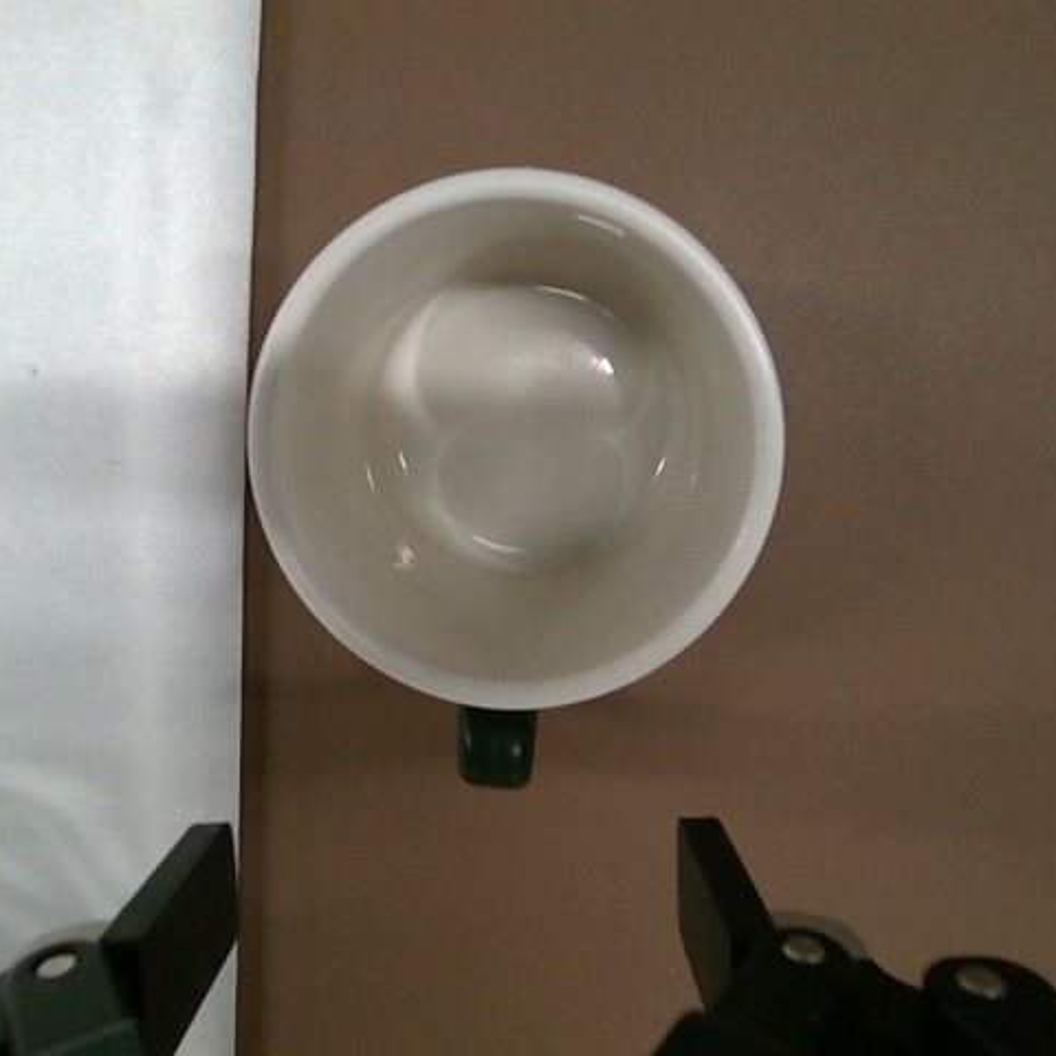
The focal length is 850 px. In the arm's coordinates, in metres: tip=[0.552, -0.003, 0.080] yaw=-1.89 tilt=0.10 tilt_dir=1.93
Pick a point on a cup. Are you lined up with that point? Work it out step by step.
Cup: at (515, 401)
Going straight down, the gripper lands at: (473, 773)
Error right in the picture ≈ 0.007 m
Error up in the picture ≈ 0.081 m
Picture right, in the arm's axes = (cos(yaw), sin(yaw)) = (cos(-1.89), sin(-1.89)) = (-0.314, -0.949)
Picture up, in the arm's axes = (-sin(yaw), cos(yaw)) = (0.949, -0.314)
Move = error right × picture right + error up × picture up = 0.007 × (-0.314, -0.949) + 0.081 × (0.949, -0.314) = (0.075, -0.032) m
New position = tip + move = (0.552, -0.003) + (0.075, -0.032) = (0.627, -0.035) m
Length of the move = √(0.075² + (-0.032)²) = 0.082 m
Lined up (within 0.02 m)? 0.082 ≥ 0.02, so no
